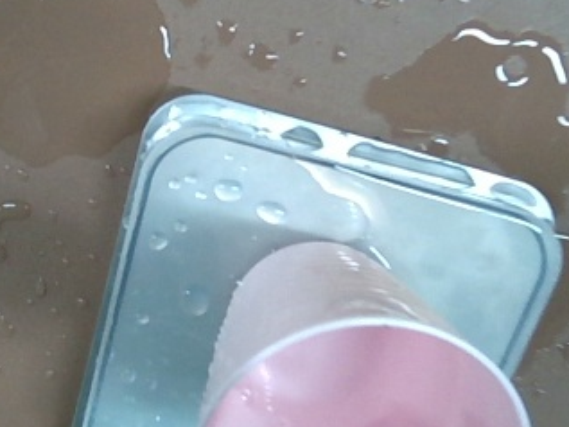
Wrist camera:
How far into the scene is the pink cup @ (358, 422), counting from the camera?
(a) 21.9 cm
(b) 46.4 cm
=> a
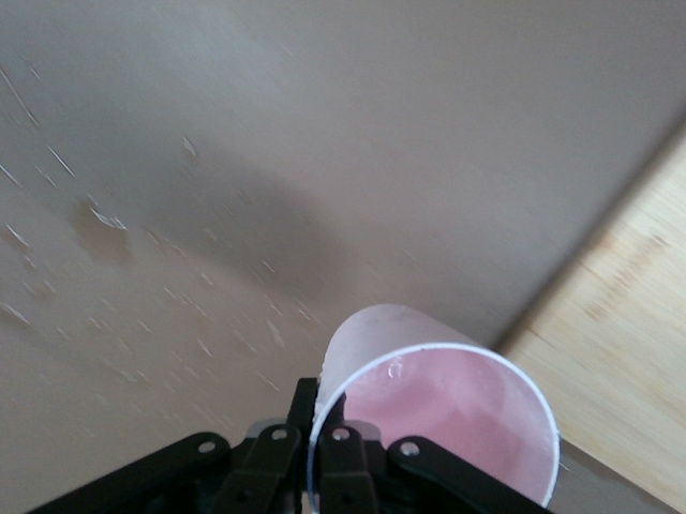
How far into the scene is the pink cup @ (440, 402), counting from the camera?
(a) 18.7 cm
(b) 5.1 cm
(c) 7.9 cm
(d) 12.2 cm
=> a
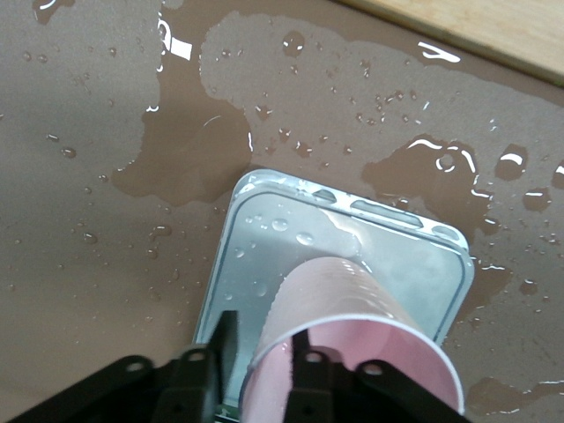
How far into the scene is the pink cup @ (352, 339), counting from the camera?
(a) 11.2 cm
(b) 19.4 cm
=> b
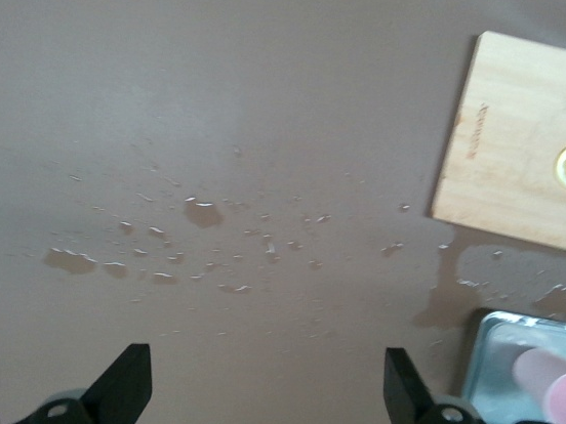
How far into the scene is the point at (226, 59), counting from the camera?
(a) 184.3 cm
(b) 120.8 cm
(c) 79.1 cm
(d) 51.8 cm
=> d
